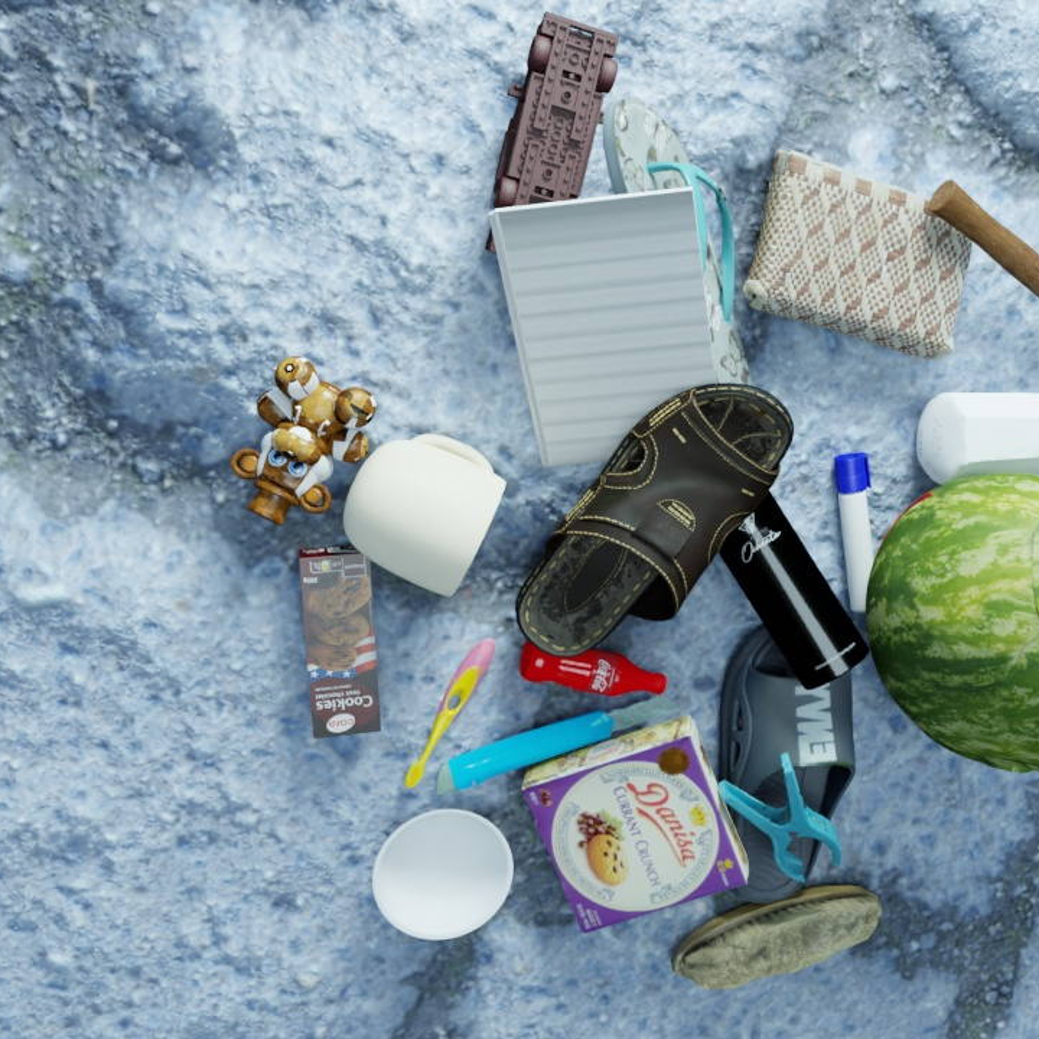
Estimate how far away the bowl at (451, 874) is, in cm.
106.2
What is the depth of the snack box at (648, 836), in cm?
108.1
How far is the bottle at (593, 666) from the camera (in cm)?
106.7
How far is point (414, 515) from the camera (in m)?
0.931
